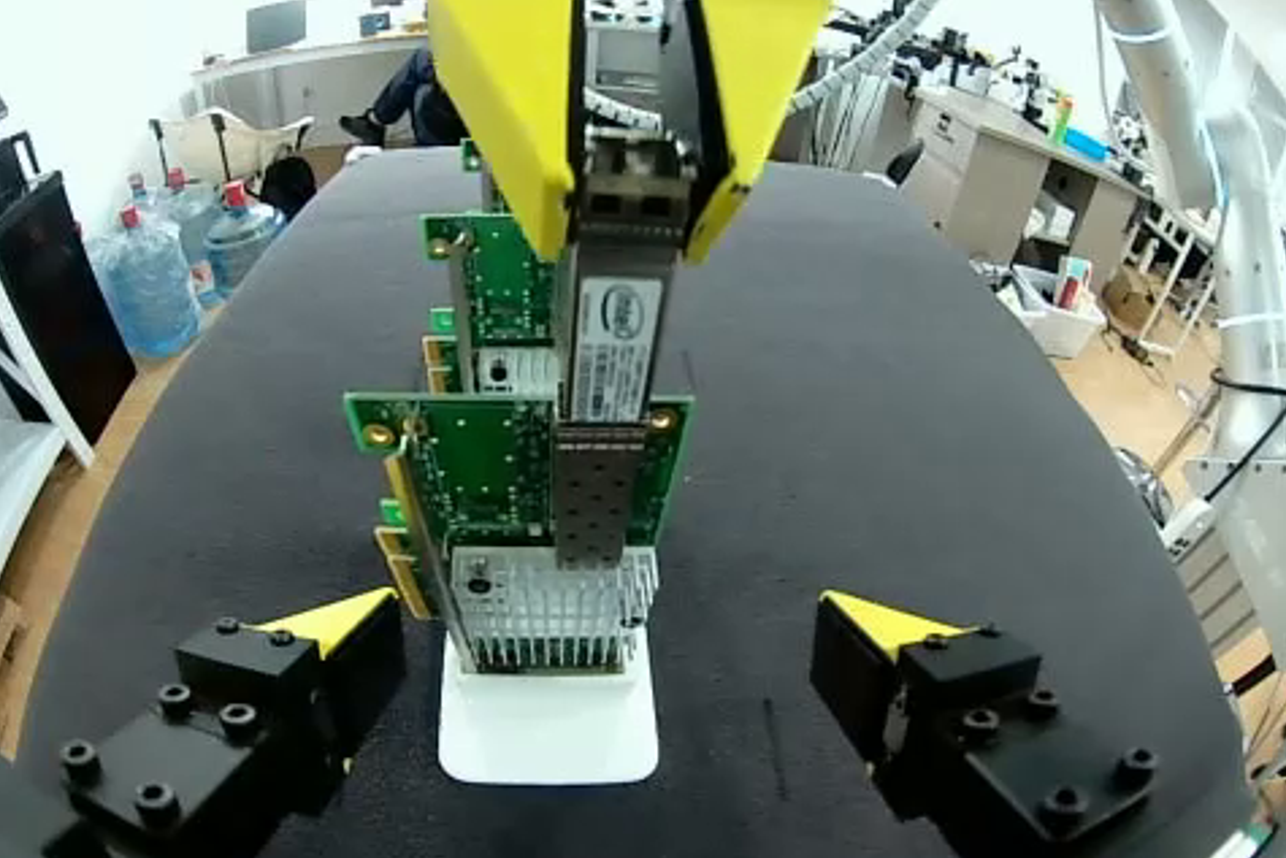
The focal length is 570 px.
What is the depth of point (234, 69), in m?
1.822
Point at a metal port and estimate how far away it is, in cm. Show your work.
Position in the image: (594, 515)
Edge pixels: (553, 489), (632, 494)
Size in pixels = √((632 − 553)² + (494 − 489)²) = 79 px
Real size ≈ 1.4 cm
Distance = focal length × real size / size in pixels = 570 × 1.4 / 79 = 10.1 cm
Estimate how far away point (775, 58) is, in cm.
7.2
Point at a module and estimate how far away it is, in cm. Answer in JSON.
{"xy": [607, 334], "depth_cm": 8.2}
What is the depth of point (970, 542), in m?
0.255
